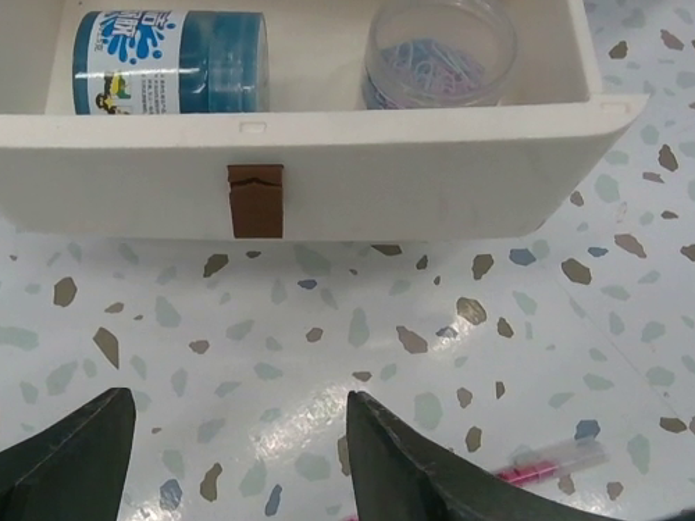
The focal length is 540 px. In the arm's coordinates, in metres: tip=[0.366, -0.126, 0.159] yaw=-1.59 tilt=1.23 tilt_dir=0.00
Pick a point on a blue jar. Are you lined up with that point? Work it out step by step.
Blue jar: at (141, 63)
Spot straight below the gripper: (264, 468)
Gap right in the picture ≈ -0.040 m
Gap up in the picture ≈ 0.128 m
Picture right, in the arm's axes = (cos(yaw), sin(yaw)) = (cos(-1.59), sin(-1.59)) = (-0.019, -1.000)
Picture up, in the arm's axes = (-sin(yaw), cos(yaw)) = (1.000, -0.019)
Move = gap right * picture right + gap up * picture up = -0.040 * (-0.019, -1.000) + 0.128 * (1.000, -0.019) = (0.129, 0.038) m
New position = tip + move = (0.366, -0.126) + (0.129, 0.038) = (0.495, -0.088) m
Distance to move = sqrt(0.129^2 + 0.038^2) = 0.134 m
Lined up (within 0.02 m)? 0.134 >= 0.02, so no
